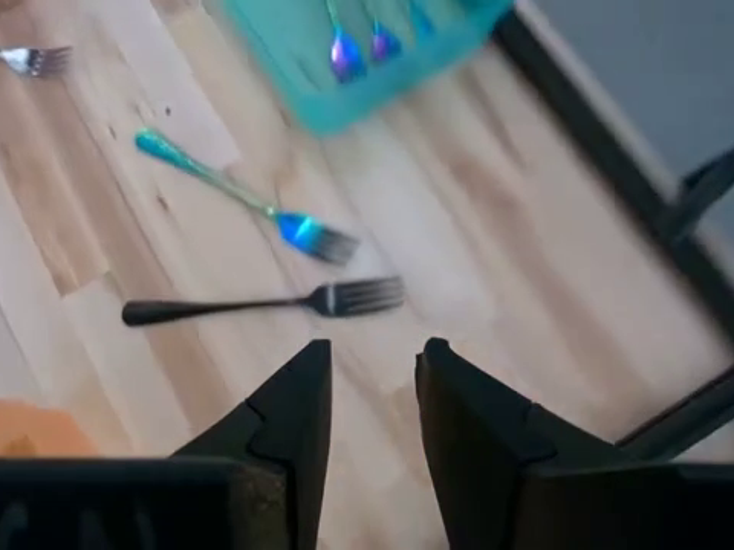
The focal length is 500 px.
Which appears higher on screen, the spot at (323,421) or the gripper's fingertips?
the gripper's fingertips
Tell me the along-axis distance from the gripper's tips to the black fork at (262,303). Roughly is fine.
25 centimeters
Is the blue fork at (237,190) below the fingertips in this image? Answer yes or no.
no
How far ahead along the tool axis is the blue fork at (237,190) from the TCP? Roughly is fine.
30 centimeters
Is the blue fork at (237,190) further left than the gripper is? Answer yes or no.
yes
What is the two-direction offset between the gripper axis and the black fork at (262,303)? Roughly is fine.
6 centimeters to the left, 9 centimeters down
